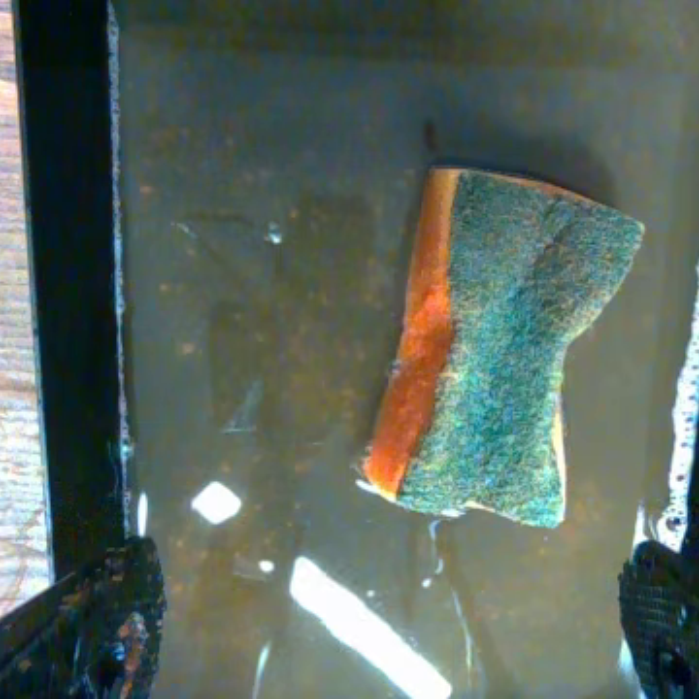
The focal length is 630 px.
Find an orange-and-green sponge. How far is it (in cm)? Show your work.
Location: (496, 350)
Edge pixels: (465, 511), (540, 183)
Size in pixels = sqrt((540 - 465)^2 + (511 - 183)^2) = 336 px
Physical size ≈ 8.7 cm
Distance = focal length * physical size / size in pixels = 630 * 8.7 / 336 = 16.3 cm
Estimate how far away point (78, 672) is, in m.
0.074
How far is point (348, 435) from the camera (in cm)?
18.9
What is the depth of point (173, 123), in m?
0.166
